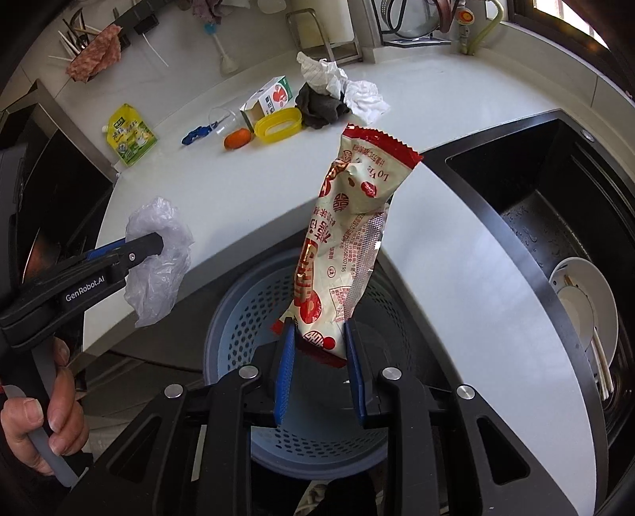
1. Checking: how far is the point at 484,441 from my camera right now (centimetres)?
Its depth is about 5 centimetres.
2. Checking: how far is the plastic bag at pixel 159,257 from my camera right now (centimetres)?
Its depth is about 16 centimetres.
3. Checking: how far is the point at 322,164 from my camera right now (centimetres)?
Its depth is about 26 centimetres.
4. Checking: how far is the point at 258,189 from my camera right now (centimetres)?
Its depth is about 27 centimetres.
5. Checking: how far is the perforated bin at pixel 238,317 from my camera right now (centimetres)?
Its depth is about 31 centimetres.
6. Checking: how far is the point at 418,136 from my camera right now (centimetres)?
Its depth is about 24 centimetres.
